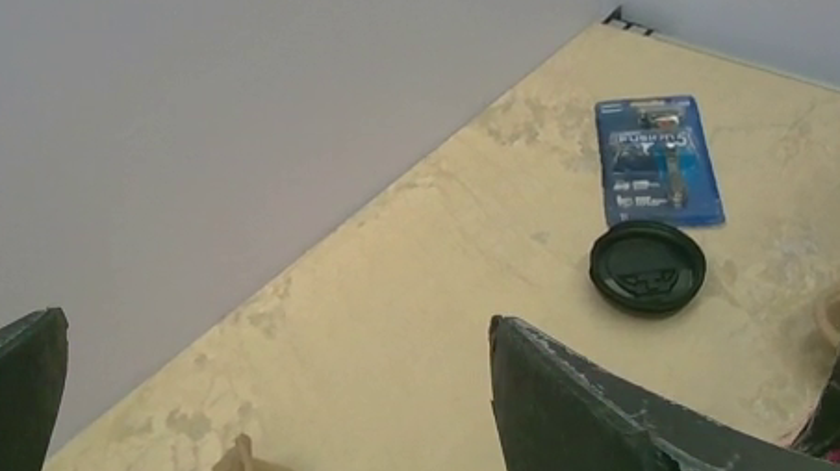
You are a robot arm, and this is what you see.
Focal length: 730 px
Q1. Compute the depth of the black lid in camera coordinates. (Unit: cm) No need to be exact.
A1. 63 cm

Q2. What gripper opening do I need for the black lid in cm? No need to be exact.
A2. 9 cm

